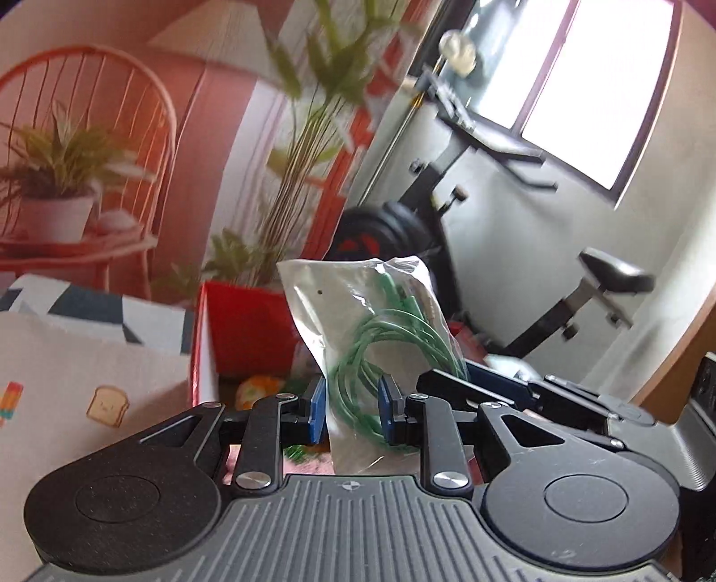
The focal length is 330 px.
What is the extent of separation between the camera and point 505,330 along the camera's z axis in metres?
1.167

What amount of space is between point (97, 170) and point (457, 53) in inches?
55.62

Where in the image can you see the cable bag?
[372,331]

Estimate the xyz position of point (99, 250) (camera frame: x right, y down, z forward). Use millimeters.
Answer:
(-475, -99, 492)

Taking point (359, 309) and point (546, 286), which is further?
point (546, 286)

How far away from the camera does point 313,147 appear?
0.705 meters

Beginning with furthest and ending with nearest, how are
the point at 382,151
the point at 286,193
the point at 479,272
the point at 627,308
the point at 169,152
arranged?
the point at 382,151, the point at 479,272, the point at 627,308, the point at 286,193, the point at 169,152

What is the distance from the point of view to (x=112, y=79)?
32.4cm

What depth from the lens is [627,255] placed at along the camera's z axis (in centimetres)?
84.8

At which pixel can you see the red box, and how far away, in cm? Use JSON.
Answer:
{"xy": [242, 331], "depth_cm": 31.1}

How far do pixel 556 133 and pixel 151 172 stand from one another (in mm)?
1423

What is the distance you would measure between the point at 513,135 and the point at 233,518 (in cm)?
149.8

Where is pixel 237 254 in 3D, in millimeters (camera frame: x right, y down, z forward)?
(-271, -114, 758)

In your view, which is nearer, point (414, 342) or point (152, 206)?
point (414, 342)

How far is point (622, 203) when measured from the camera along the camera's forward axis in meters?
0.833

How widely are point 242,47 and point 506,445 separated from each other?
2.131 ft

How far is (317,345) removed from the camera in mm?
166

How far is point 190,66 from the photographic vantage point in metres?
0.404

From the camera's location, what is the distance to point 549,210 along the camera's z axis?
101.5cm
